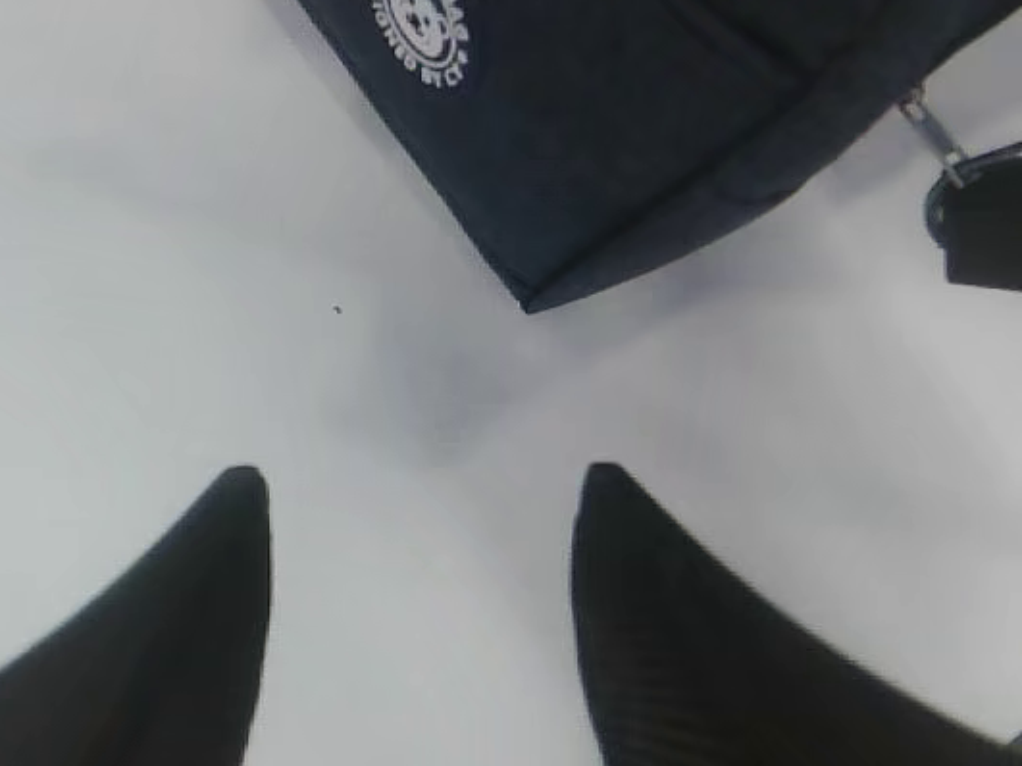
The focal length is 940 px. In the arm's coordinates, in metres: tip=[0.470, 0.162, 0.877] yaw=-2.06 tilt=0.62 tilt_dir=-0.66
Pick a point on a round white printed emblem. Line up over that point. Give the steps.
Round white printed emblem: at (420, 10)
Spot straight below the gripper: (356, 522)
Gap right in the image ≈ 0.005 m
Gap up in the image ≈ 0.103 m
Image right, in the arm's axes = (cos(yaw), sin(yaw)) = (cos(-2.06), sin(-2.06)) = (-0.470, -0.883)
Image up, in the arm's axes = (-sin(yaw), cos(yaw)) = (0.883, -0.470)
Move = gap right · image right + gap up · image up = 0.005 · (-0.470, -0.883) + 0.103 · (0.883, -0.470) = (0.089, -0.053) m
Goal = tip + move = (0.470, 0.162) + (0.089, -0.053) = (0.559, 0.109) m
Distance to move = √(0.089² + (-0.053)²) = 0.104 m
Lined up before the move (within 0.02 m)? 0.104 ≥ 0.02, so no
